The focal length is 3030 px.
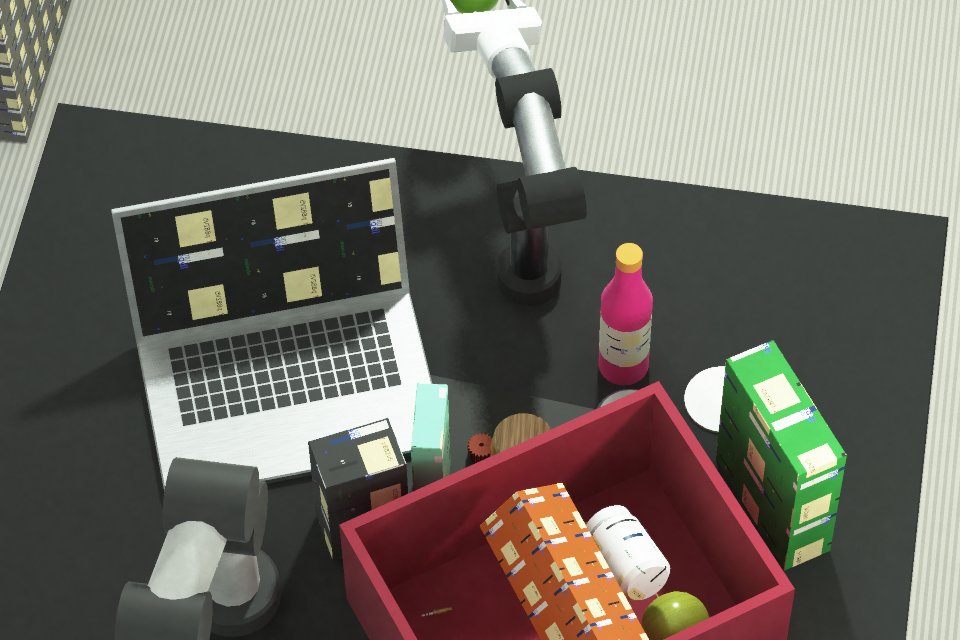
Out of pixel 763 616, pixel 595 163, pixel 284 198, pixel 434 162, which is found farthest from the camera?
pixel 595 163

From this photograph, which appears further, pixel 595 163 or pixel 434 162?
pixel 595 163

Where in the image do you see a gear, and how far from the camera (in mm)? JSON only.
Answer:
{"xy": [479, 447], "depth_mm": 3544}

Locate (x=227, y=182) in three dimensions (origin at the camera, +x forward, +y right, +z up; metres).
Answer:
(3.788, -0.315, 0.172)

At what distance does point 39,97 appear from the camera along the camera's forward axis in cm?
486.9

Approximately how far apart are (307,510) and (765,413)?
560 mm

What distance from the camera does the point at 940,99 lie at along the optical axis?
15.954ft

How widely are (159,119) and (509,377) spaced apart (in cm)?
59.0

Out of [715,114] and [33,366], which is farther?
[715,114]

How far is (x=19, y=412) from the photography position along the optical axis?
11.824 feet

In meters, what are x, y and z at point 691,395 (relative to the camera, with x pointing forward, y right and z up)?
(3.602, 0.251, -0.090)

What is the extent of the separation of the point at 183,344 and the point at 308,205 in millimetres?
240

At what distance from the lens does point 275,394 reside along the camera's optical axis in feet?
11.81

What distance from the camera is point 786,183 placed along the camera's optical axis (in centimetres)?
477.4

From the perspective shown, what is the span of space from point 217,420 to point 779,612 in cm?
72.4

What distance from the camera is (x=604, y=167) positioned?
479.5 centimetres

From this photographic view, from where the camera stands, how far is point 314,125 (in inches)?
190.85

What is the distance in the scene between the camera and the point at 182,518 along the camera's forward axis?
125.99 inches
